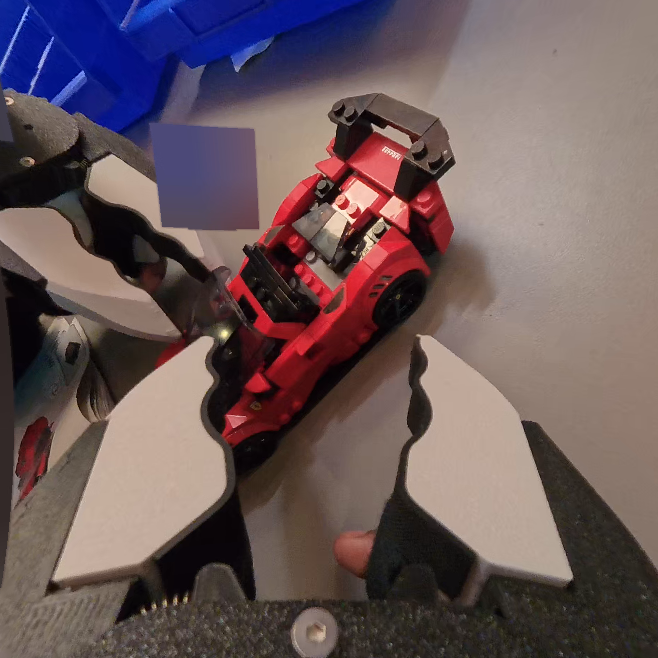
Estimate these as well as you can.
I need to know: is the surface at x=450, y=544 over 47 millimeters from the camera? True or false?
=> true
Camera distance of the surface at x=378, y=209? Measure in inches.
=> Its depth is about 5.8 inches.
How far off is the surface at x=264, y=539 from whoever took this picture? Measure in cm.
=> Looks like 15.6 centimeters.
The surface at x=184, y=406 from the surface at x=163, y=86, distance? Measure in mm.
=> 395 millimeters or so.
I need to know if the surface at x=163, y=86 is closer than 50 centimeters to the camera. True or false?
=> true
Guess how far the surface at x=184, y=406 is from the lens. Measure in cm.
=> Approximately 9.1 centimeters.
